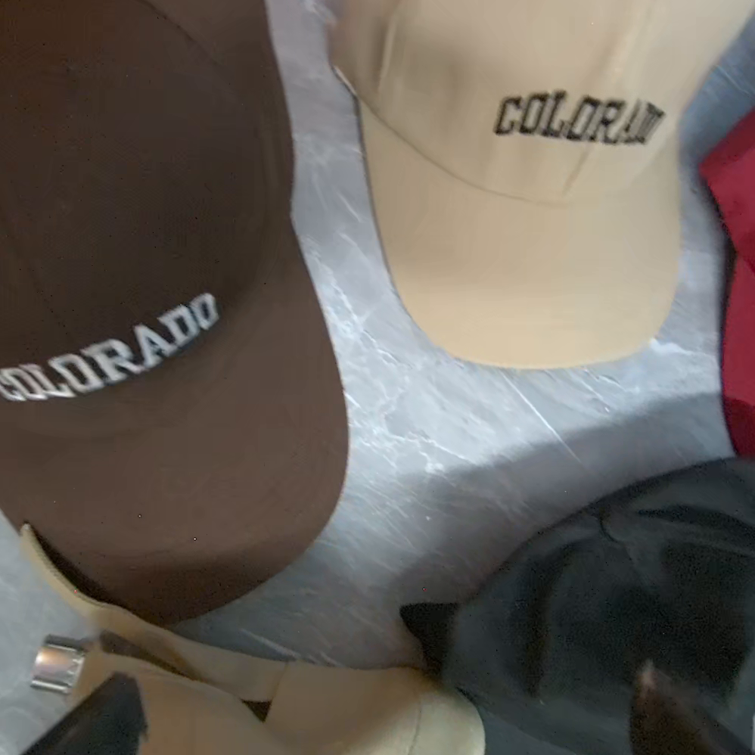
Operator: Which way, right or left in the image, would the black cap at pixel 675,578 be shoved if the beige cap at pixel 523,79 were pushed straight into it?
A. left
B. right
Robot: B.
Operator: Two claims: the black cap at pixel 675,578 is to the left of the beige cap at pixel 523,79, or the black cap at pixel 675,578 is to the right of the beige cap at pixel 523,79, from the camera's view. Which direction appears in the true claim: left or right?
A. right
B. left
Robot: A.
